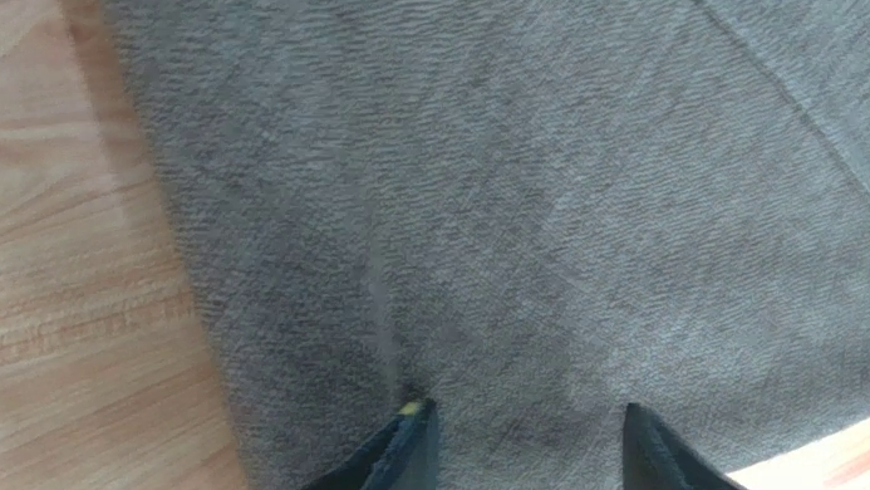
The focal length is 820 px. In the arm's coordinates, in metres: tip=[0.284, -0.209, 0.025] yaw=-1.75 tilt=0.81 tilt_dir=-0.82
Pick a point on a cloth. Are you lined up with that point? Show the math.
Cloth: pixel (568, 106)
Spot straight below the gripper: (488, 402)
Gap right in the picture ≈ 0.016 m
Gap up in the picture ≈ 0.057 m
Picture right, in the arm's axes = (cos(yaw), sin(yaw)) = (cos(-1.75), sin(-1.75)) = (-0.178, -0.984)
Picture up, in the arm's axes = (-sin(yaw), cos(yaw)) = (0.984, -0.178)
Move = gap right · picture right + gap up · picture up = 0.016 · (-0.178, -0.984) + 0.057 · (0.984, -0.178) = (0.053, -0.026) m
Target = tip + move = (0.284, -0.209) + (0.053, -0.026) = (0.337, -0.235) m
Length of the move = √(0.053² + (-0.026)²) = 0.059 m
Lined up (within 0.02 m)? 0.059 ≥ 0.02, so no
